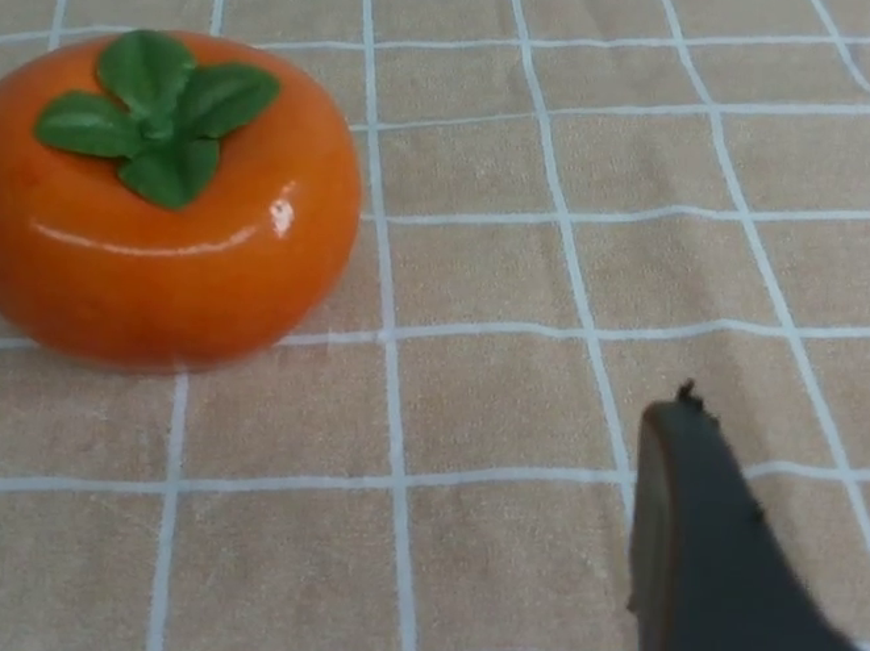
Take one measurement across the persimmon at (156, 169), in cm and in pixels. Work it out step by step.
Actual span ≈ 7.7 cm
Endpoints: (156, 32), (156, 370)
Span in pixels = 370 − 32 = 338 px
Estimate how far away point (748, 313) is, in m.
0.285
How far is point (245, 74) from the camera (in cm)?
26.2
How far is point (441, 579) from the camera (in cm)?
23.5
